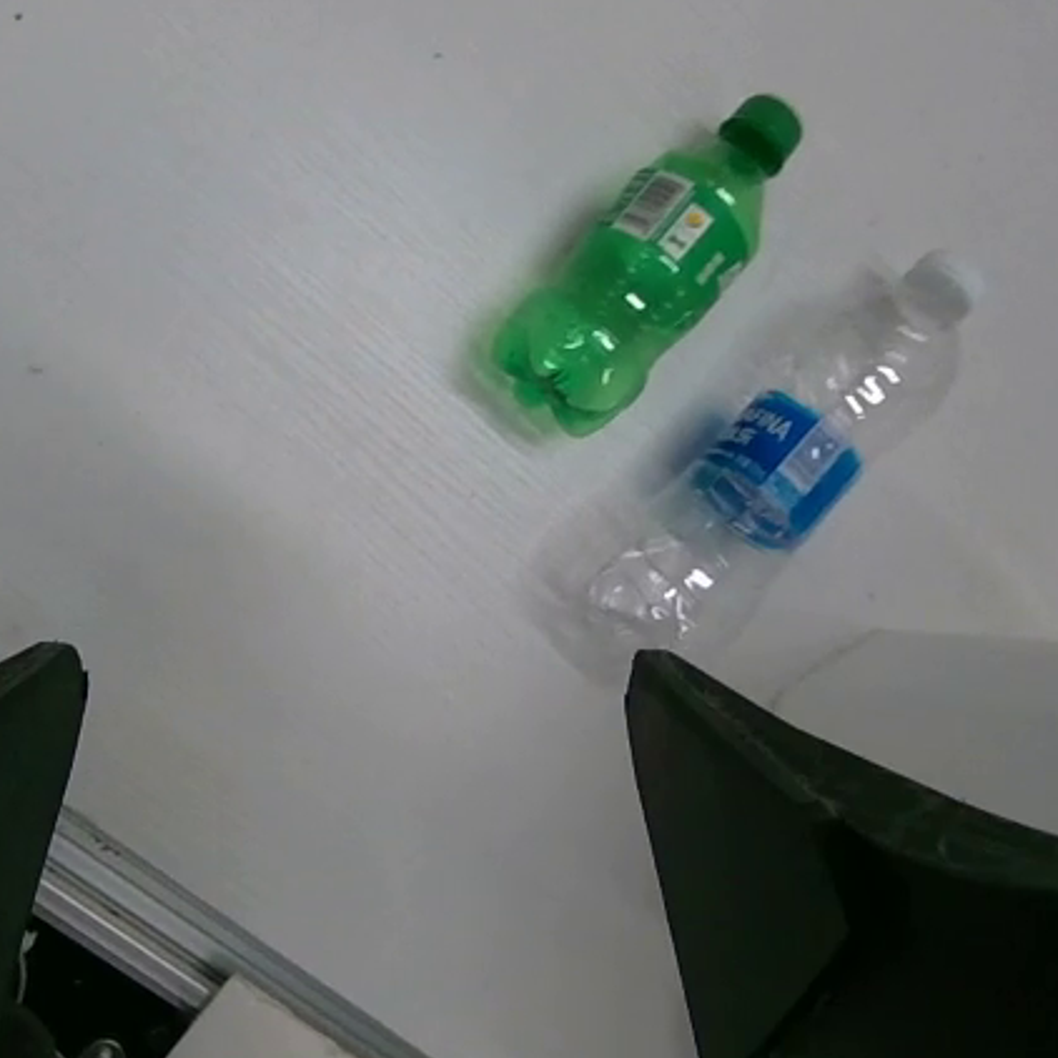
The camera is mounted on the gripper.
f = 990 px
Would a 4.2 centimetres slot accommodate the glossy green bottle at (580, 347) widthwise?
nope

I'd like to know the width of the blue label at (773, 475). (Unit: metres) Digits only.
0.052

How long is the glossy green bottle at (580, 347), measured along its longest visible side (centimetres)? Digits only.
16.8

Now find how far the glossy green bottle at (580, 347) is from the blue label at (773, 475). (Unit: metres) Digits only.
0.095

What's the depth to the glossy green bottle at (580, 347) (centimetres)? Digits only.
38.9

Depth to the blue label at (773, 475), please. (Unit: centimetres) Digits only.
39.9

